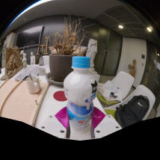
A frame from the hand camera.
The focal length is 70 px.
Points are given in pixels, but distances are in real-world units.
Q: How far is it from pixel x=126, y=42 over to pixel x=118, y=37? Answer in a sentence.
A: That's roughly 0.56 m.
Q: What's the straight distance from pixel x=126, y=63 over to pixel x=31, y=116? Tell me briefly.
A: roughly 3.98 m
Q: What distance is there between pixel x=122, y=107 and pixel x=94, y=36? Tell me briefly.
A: Roughly 2.93 m.
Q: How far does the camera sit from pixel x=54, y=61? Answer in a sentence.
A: It's about 0.38 m away.
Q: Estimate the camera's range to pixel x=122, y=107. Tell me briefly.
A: Looks like 0.55 m.
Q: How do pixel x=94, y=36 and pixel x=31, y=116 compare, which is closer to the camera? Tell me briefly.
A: Pixel x=31, y=116, by the look of it.
